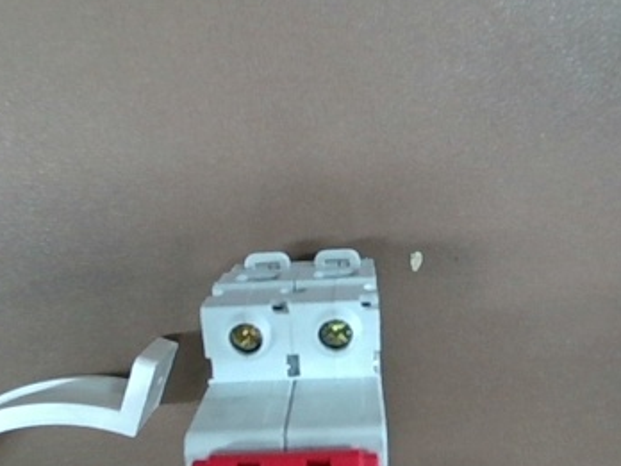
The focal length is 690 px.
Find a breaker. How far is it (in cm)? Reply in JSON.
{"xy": [284, 445], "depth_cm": 12.3}
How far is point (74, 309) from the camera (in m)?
0.190
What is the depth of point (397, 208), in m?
0.180
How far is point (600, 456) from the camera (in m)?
0.194
